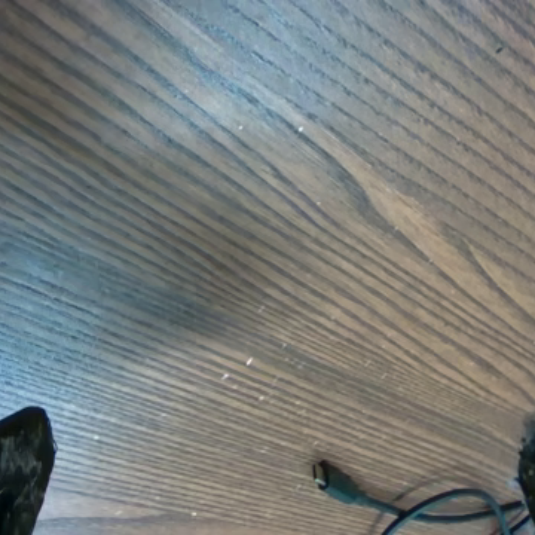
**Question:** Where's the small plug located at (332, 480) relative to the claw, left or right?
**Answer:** Right

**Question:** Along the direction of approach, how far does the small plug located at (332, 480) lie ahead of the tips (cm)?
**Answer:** 9.1 cm

